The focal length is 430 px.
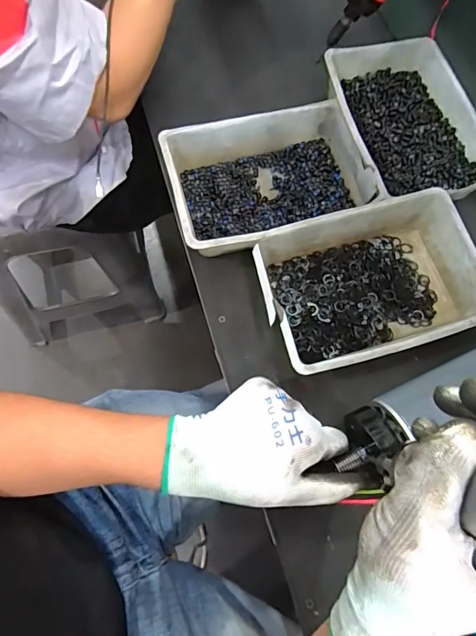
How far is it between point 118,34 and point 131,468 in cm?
41.6

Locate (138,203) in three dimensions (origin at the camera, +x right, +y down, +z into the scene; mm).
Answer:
(-156, -180, 684)

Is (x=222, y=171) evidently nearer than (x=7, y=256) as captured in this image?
Yes

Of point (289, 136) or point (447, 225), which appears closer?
point (447, 225)

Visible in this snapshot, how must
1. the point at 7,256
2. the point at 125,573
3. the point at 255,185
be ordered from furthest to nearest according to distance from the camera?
the point at 7,256
the point at 255,185
the point at 125,573

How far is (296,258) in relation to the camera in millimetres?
456

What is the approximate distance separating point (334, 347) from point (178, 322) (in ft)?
2.819

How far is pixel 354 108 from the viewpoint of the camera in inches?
20.56

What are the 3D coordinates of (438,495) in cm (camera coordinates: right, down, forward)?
(8.3, 7.4, 18.0)

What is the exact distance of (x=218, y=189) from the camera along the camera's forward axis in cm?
48.1

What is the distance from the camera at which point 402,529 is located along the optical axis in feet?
0.622

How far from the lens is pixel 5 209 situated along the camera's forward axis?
64.6cm

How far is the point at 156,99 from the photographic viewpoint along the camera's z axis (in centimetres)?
56.1

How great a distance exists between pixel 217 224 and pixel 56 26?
0.231m

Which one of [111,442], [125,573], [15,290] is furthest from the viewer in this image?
[15,290]

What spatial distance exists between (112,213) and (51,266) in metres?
0.712

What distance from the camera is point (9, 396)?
37.6cm

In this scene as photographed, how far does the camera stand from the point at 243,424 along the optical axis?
0.345 m

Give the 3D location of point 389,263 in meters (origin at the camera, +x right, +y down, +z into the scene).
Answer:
(0.159, -0.057, 0.456)

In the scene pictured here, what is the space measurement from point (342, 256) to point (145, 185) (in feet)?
1.151

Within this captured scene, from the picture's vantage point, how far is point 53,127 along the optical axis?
1.462 ft

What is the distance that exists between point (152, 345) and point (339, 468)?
0.935 metres

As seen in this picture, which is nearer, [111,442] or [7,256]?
[111,442]
